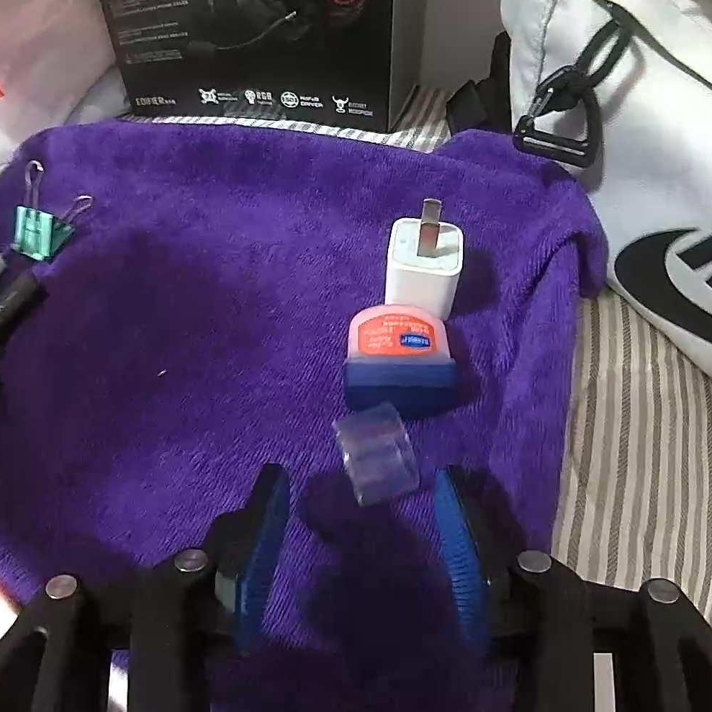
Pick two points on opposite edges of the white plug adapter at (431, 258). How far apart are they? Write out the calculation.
Real size ≈ 2.6 cm
Edge pixels: (387, 251), (462, 263)
Size in pixels = √((462 − 387)² + (263 − 251)²) = 76 px
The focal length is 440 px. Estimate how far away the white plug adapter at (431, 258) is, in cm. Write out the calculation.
Depth = focal length × real size ÷ size in pixels = 440 × 2.6 ÷ 76 = 15.1 cm
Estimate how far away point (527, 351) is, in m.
0.137
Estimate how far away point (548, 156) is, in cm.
13.8
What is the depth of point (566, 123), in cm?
13.1
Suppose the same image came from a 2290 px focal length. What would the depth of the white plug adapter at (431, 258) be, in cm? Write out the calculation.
Depth = focal length × real size ÷ size in pixels = 2290 × 2.6 ÷ 76 = 78.3 cm
